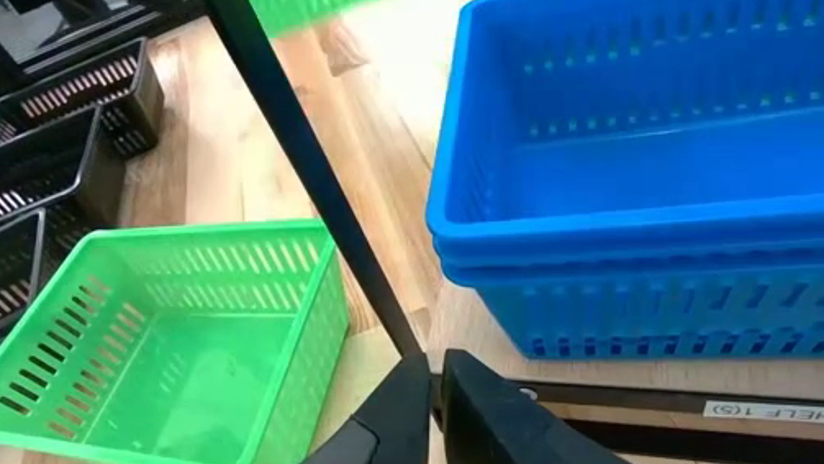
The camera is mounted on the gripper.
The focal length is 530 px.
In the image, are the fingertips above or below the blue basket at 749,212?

below

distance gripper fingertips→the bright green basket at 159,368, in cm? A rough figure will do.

23

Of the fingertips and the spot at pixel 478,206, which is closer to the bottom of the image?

the fingertips

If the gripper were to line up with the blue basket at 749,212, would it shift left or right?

right

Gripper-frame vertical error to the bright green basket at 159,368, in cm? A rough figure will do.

9 down

